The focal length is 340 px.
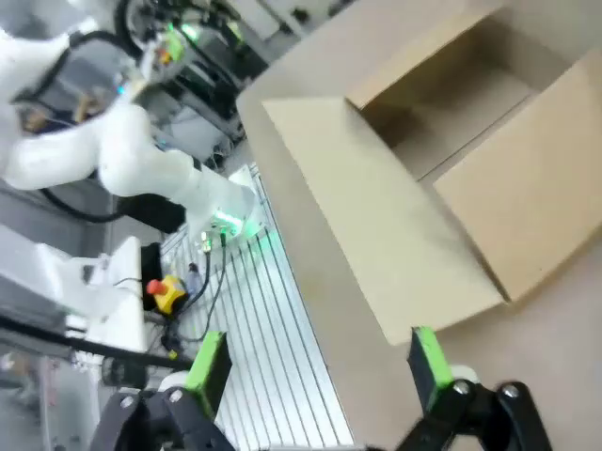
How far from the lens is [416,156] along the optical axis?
483mm

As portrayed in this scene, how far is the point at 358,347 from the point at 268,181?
0.416 meters

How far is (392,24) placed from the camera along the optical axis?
0.643m

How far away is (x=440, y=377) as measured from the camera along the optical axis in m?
0.101

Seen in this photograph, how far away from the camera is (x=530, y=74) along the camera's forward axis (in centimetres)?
37.0

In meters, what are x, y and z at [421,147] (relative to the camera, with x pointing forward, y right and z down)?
(0.481, 0.190, -0.133)

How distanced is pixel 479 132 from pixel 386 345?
320 millimetres

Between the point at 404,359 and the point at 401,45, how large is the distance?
58.9cm

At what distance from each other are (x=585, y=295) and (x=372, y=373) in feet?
0.921

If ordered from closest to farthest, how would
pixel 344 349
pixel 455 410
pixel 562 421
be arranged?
pixel 455 410 < pixel 562 421 < pixel 344 349

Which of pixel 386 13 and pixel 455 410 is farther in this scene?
pixel 386 13

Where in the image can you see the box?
[470, 141]

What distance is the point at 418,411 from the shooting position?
0.356 meters

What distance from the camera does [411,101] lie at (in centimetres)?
49.4

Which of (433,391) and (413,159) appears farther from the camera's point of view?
(413,159)

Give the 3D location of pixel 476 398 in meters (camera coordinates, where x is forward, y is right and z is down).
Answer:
(0.090, 0.058, 0.052)

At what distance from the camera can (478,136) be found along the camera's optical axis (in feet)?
1.385

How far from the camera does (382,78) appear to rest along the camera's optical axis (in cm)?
43.7
